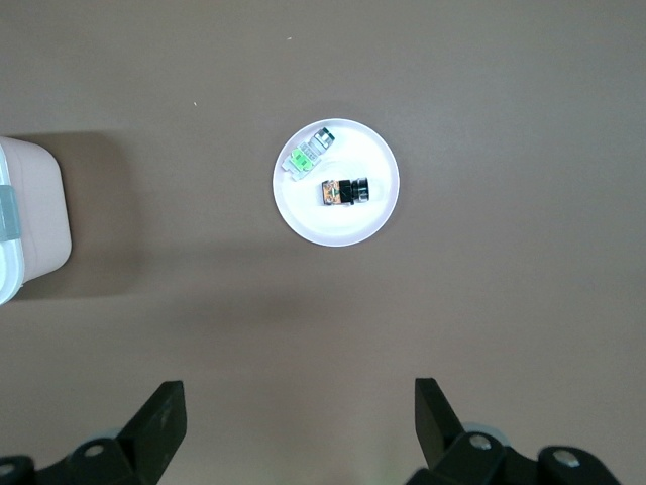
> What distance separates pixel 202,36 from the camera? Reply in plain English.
Seen from the camera, pixel 202,36 lies at a depth of 56.5 cm.
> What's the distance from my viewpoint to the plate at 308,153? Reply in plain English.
The plate at 308,153 lies at roughly 55.5 cm from the camera.
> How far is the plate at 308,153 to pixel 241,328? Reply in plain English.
A string stretched from the plate at 308,153 to pixel 241,328 would measure 29.6 cm.
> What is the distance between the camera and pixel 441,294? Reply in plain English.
Pixel 441,294 has a depth from the camera of 60.7 cm.
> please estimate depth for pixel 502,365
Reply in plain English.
The distance between the camera and pixel 502,365 comes out to 62.0 cm.
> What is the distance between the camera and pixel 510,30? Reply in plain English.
Judging by eye, pixel 510,30 is 54.8 cm from the camera.
